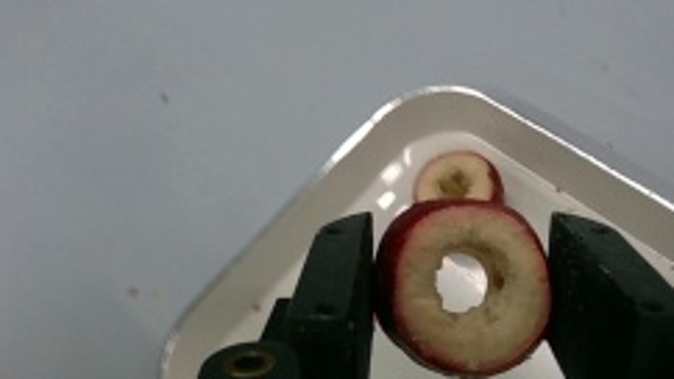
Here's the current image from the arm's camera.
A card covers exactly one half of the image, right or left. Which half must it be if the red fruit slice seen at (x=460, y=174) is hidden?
Right
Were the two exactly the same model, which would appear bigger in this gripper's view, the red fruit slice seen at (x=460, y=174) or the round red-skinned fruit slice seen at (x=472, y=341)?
The round red-skinned fruit slice
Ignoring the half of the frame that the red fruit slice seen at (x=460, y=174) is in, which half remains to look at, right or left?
Left
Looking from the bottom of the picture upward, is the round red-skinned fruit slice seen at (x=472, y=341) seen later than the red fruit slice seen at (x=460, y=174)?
No
